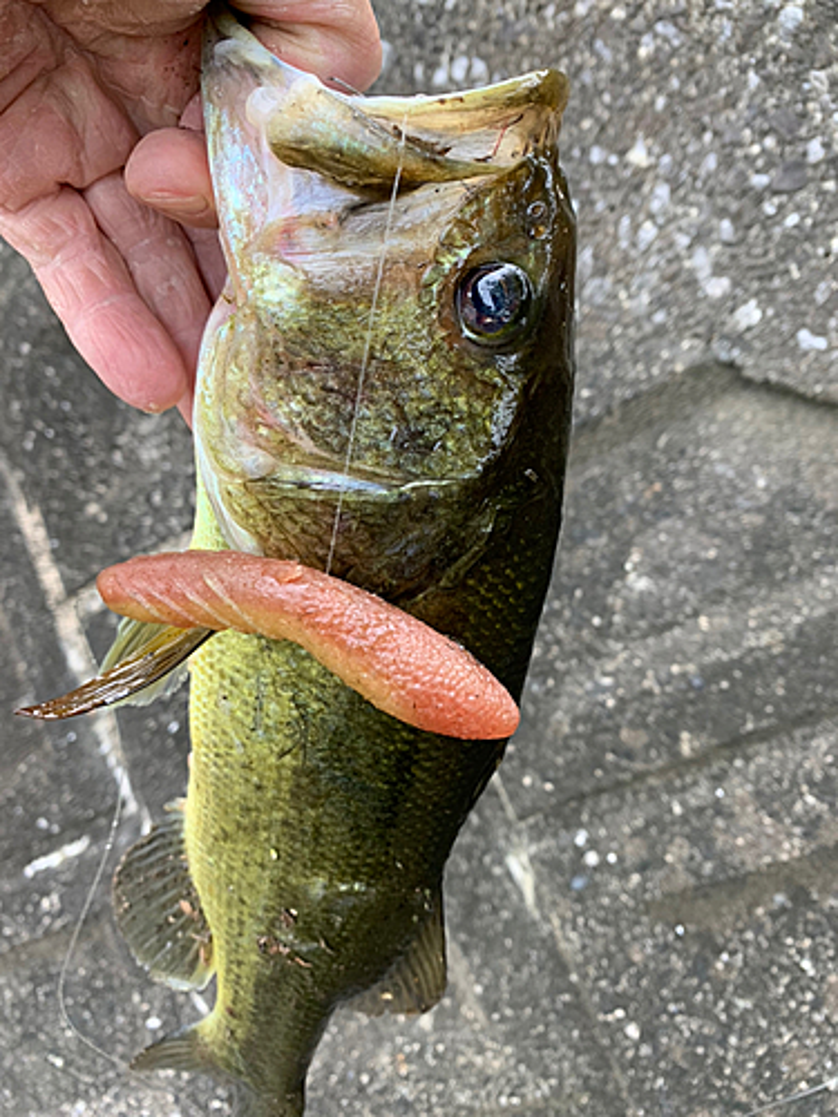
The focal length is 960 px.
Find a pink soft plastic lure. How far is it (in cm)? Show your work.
Pixel: (325, 631)
Edges: (110, 568), (517, 707)
Apparent size = sqrt((517 - 110)^2 + (707 - 568)^2) = 430 px
Actual size: about 8.0 cm
Depth = focal length * actual size / apparent size = 960 * 8.0 / 430 = 17.9 cm
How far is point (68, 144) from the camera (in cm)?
23.7
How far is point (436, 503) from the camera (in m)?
0.198
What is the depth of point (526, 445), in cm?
20.2
